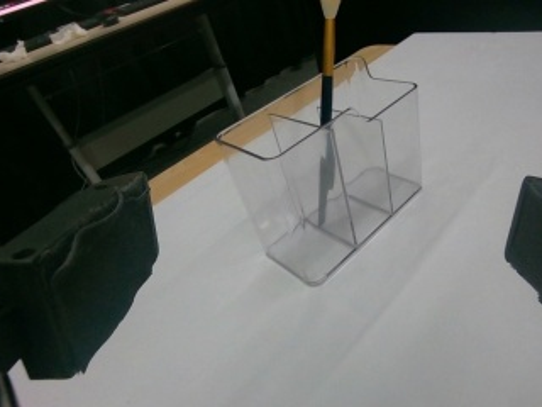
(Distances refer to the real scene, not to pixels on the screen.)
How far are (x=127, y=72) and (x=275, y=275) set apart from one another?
73.69 inches

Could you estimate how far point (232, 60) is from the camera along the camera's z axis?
2.304 m

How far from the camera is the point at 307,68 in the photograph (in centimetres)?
255.5

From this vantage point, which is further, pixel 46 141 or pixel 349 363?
pixel 46 141

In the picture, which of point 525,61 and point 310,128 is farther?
point 525,61

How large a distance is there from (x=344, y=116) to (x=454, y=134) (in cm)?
18.7

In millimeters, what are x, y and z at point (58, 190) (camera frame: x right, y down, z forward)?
(-889, -54, 1630)

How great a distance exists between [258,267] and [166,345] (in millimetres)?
79

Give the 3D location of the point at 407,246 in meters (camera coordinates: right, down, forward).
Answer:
(0.094, 0.030, 0.245)

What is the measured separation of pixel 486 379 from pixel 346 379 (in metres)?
0.068

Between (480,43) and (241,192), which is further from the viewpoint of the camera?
(480,43)

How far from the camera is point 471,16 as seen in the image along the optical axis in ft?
2.757

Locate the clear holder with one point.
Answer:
(370,170)

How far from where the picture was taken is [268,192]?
20.7cm

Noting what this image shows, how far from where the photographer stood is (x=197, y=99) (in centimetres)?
179.5

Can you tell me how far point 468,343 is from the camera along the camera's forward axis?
182mm

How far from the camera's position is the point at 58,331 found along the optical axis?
0.214ft

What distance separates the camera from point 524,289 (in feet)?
0.637
